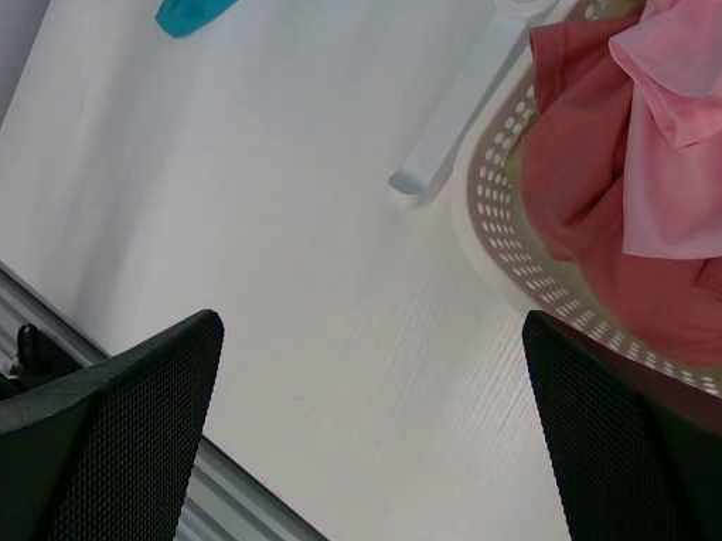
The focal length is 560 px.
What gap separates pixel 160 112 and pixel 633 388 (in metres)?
0.568

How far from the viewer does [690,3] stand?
245 millimetres

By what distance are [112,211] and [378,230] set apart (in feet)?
1.025

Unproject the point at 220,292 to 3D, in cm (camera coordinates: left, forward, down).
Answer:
(13.0, 51.8, 2.0)

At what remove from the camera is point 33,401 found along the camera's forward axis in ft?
0.294

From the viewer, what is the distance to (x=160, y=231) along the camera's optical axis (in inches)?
21.90

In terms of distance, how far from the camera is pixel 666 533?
0.252 feet

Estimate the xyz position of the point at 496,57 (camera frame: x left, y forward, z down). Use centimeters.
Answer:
(-9.8, 39.3, -15.5)

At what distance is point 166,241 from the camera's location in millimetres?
552

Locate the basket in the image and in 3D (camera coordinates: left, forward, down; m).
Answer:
(486, 211), at (-0.081, 0.353, -0.038)

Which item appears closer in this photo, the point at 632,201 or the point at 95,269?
the point at 632,201

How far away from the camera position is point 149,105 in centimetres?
57.5

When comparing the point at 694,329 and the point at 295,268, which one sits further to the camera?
the point at 295,268

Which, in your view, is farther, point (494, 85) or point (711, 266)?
point (494, 85)

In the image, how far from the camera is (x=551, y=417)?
0.420 feet

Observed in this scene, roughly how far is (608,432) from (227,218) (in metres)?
0.462

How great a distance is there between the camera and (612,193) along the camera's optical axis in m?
0.263

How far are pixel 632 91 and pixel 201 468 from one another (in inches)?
18.28
